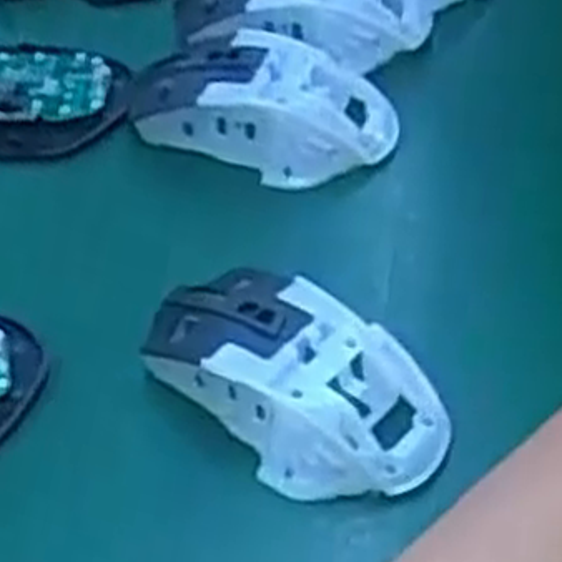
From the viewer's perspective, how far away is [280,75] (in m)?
0.55

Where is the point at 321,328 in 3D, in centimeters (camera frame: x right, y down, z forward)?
(1.4, 1.6, 45.8)

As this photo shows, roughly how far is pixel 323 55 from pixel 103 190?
0.11 meters

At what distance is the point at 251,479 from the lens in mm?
459

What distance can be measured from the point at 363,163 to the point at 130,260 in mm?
113

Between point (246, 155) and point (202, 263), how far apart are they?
52 millimetres

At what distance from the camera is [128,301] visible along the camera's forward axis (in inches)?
23.28

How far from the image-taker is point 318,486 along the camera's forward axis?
0.44 metres

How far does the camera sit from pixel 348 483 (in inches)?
17.45

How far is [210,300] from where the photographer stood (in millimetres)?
485

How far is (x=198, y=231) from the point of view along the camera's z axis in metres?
0.57

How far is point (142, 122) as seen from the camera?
56.5cm

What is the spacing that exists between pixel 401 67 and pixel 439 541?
291 millimetres

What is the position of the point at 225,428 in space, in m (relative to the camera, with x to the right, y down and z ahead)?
(-0.020, 0.052, 0.470)

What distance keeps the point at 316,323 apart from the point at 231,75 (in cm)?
14.0

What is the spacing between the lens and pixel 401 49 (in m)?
0.60

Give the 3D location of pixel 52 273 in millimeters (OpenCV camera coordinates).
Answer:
(-103, -3, 597)

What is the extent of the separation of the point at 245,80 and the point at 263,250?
0.07 m
